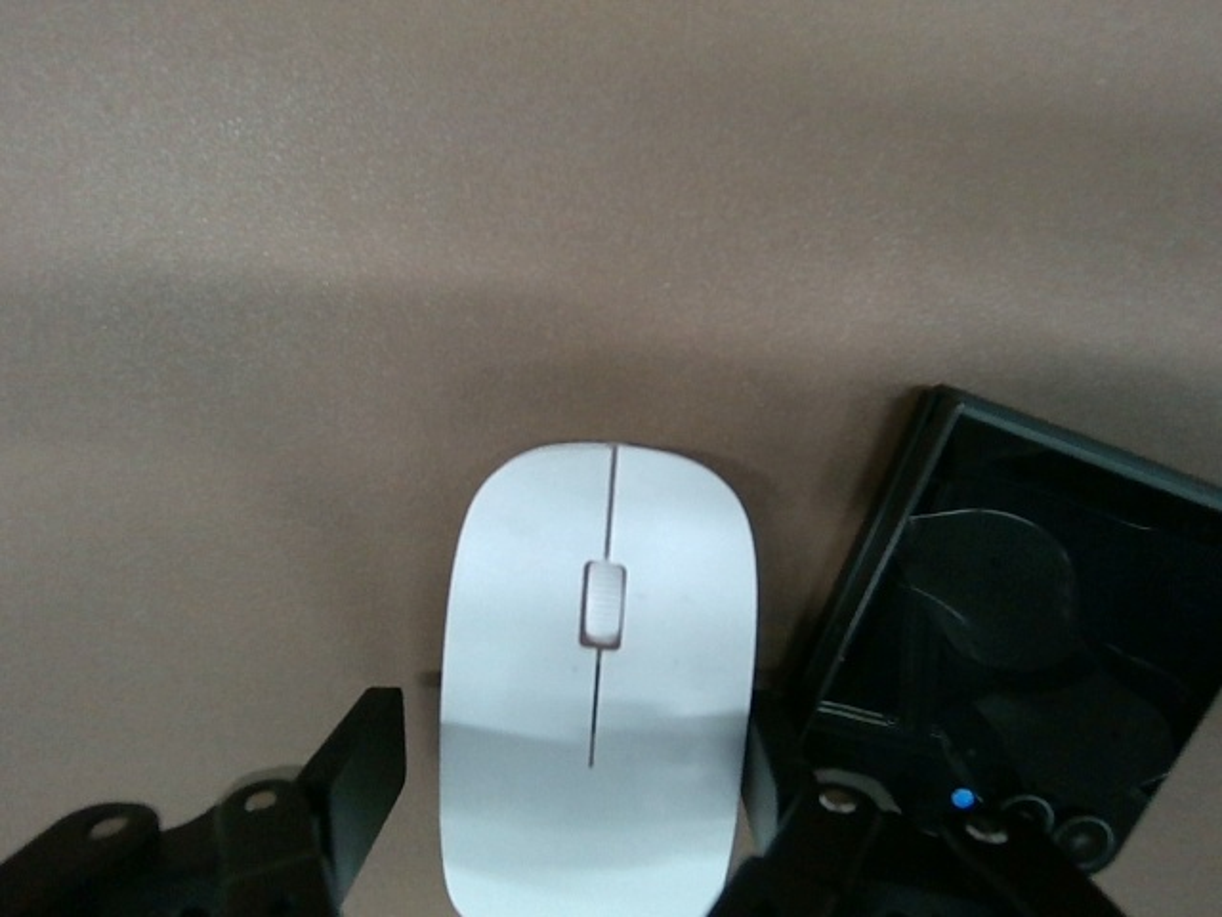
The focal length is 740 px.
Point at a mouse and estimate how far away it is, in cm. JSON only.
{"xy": [600, 650], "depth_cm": 12.8}
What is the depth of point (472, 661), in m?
0.131
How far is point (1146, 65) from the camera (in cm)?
12.8
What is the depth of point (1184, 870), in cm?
16.1
